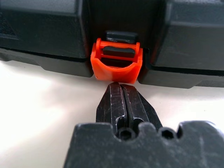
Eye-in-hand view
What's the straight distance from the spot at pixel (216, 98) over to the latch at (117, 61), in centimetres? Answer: 8.3 cm
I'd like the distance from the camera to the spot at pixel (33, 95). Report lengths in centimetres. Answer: 10.9 cm
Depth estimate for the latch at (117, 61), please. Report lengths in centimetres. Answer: 7.6 cm
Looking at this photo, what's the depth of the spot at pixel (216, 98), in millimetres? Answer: 103 mm
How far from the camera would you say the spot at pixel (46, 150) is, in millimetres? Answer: 93 mm
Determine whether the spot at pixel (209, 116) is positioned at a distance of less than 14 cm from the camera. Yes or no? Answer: yes
